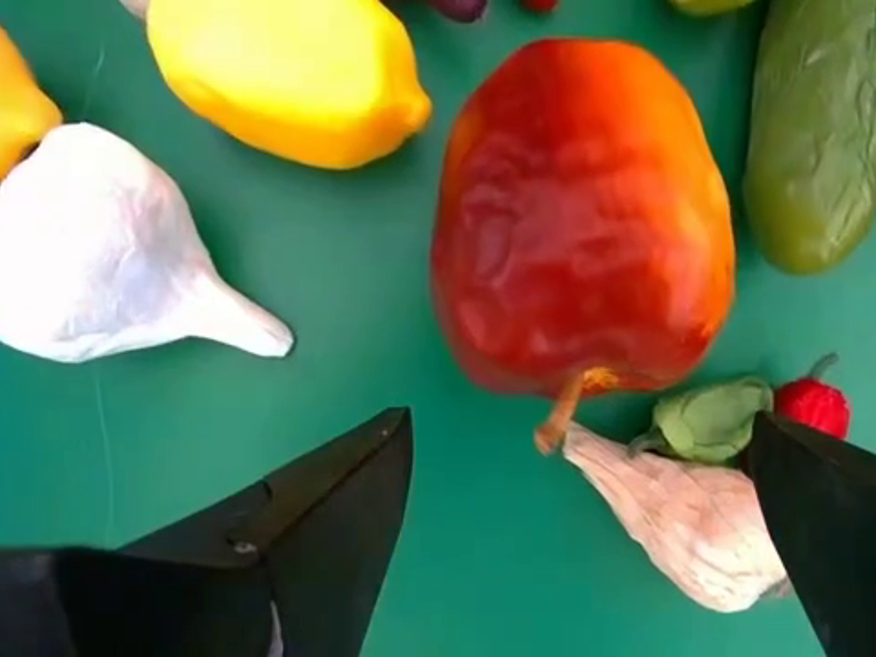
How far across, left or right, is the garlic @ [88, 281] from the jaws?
Estimate: 100 millimeters to the left.
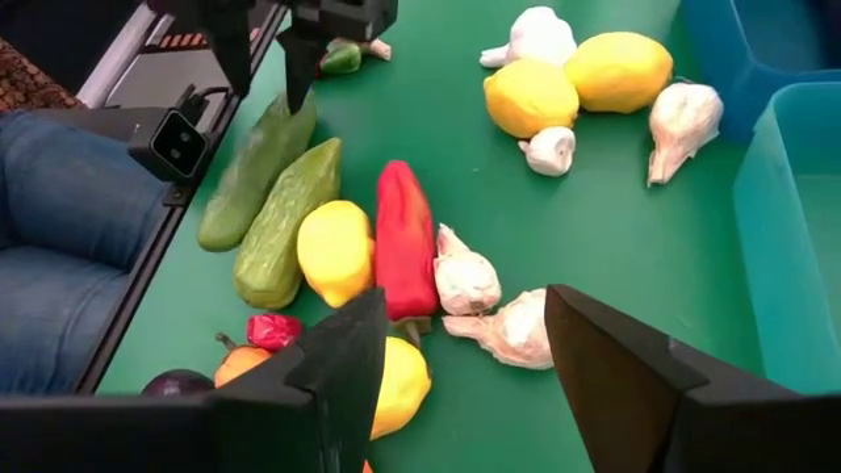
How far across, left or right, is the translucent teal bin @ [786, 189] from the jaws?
Estimate: 159 millimeters to the right.
